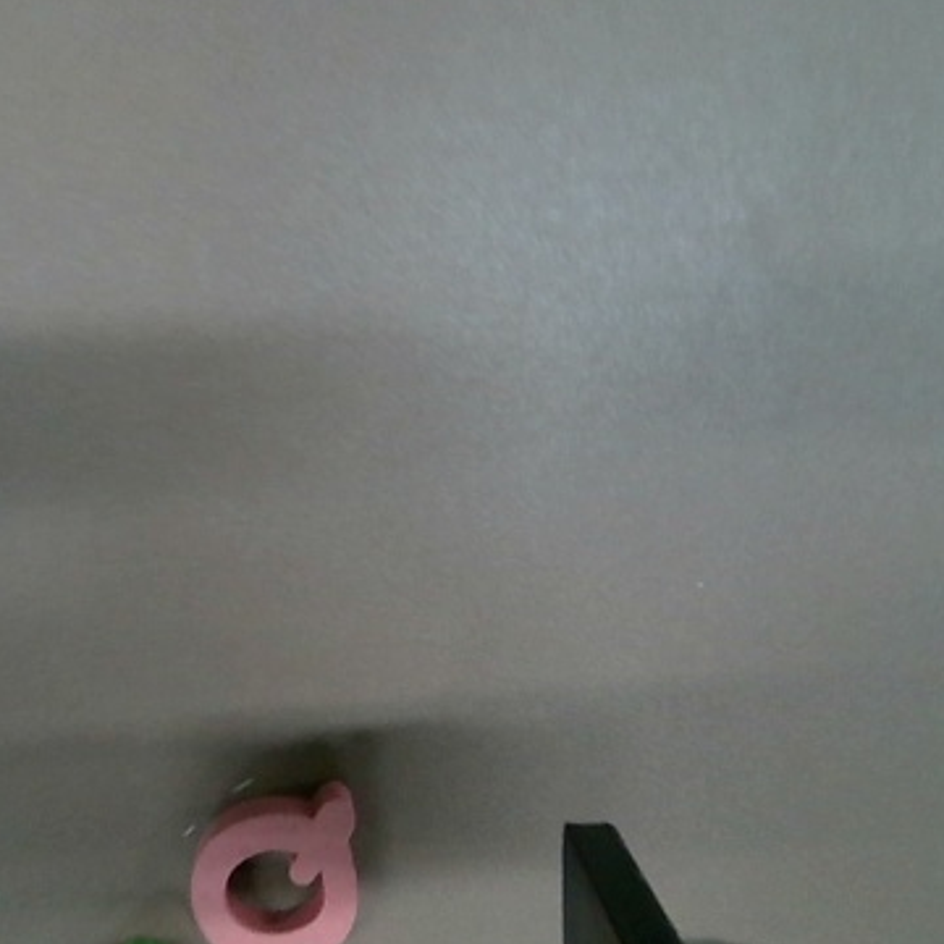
(1) For this frame, decide whether the end effector is aligned with the pink letter at pixel (253,937) to within 5 cm. Format: JSON
Solution: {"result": true}
(2) distance from camera to the pink letter at pixel (253,937) (cm)? Format: JSON
Solution: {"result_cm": 19.4}
